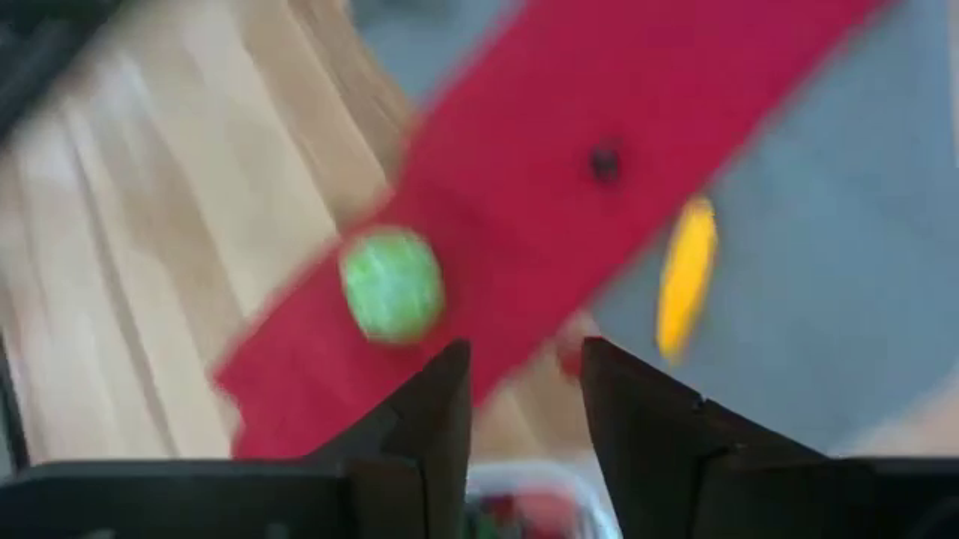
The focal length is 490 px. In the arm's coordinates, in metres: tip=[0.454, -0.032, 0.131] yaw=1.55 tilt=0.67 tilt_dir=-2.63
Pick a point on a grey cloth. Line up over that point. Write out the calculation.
Grey cloth: at (824, 345)
Spot straight below the gripper: (609, 365)
Gap right in the picture ≈ 0.089 m
Gap up in the picture ≈ 0.008 m
Picture right, in the arm's axes = (cos(yaw), sin(yaw)) = (cos(1.55), sin(1.55)) = (0.021, 1.000)
Picture up, in the arm's axes = (-sin(yaw), cos(yaw)) = (-1.000, 0.021)
Move = gap right × picture right + gap up × picture up = 0.089 × (0.021, 1.000) + 0.008 × (-1.000, 0.021) = (-0.006, 0.089) m
New position = tip + move = (0.454, -0.032) + (-0.006, 0.089) = (0.448, 0.057) m
Length of the move = √((-0.006)² + 0.089²) = 0.089 m
Lined up before moving (within 0.02 m)? 0.089 ≥ 0.02, so no
